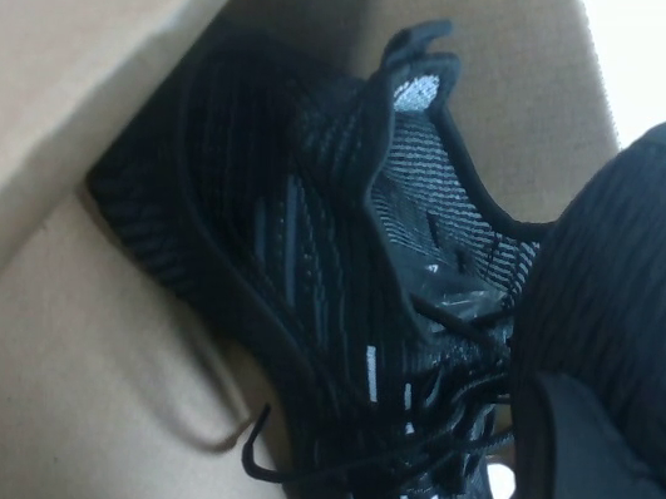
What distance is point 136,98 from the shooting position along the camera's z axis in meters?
0.101

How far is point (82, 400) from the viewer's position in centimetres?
21.4

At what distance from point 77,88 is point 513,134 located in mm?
190

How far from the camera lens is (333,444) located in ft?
0.822

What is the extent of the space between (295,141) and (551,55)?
0.091m

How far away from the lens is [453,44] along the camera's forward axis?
237 mm

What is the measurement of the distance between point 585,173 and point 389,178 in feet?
0.214

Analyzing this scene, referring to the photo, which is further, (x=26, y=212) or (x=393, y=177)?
(x=393, y=177)

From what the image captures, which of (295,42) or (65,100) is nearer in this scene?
(65,100)

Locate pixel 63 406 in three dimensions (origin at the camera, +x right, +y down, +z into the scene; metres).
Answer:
(-0.073, 0.043, 0.209)

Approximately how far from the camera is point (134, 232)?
0.722ft

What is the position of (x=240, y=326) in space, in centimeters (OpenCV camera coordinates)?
(-2.9, 2.5, 24.1)

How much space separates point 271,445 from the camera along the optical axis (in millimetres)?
278

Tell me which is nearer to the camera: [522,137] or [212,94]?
[212,94]

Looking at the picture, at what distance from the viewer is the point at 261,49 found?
0.208 meters

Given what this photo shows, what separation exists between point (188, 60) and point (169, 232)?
0.155ft

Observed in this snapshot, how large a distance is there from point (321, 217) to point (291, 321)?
0.118 feet

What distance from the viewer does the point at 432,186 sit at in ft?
0.843

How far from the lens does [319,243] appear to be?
0.206 metres

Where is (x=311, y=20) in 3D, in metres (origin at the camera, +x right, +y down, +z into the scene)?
(-0.007, -0.073, 0.248)

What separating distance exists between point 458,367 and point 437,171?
0.066m

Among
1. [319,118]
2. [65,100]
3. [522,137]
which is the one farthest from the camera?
[522,137]

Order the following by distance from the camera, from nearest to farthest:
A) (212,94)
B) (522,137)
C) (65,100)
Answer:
1. (65,100)
2. (212,94)
3. (522,137)
